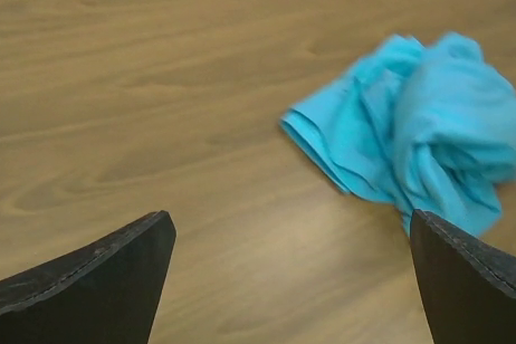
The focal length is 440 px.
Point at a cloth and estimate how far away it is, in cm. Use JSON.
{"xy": [420, 129], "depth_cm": 36.3}
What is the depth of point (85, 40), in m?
0.381
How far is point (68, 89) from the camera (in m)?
0.359
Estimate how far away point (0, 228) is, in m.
0.303
